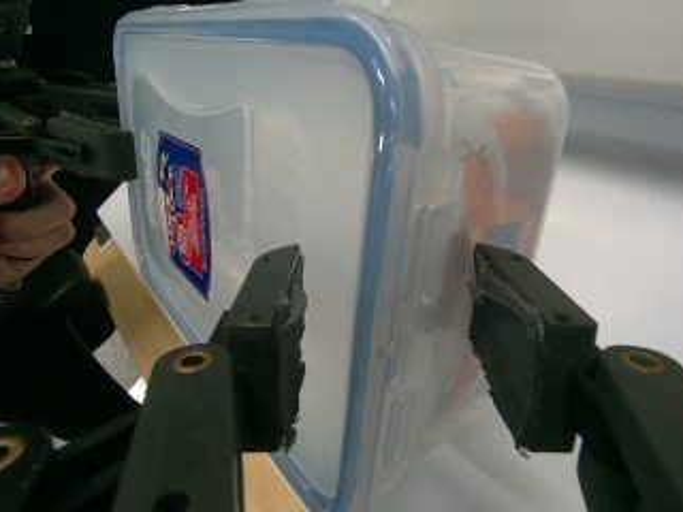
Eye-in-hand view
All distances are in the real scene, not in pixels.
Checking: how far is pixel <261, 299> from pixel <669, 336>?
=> approx. 162 millimetres
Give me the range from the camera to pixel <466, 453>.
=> approx. 181 millimetres
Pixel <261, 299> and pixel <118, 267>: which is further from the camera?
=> pixel <118, 267>
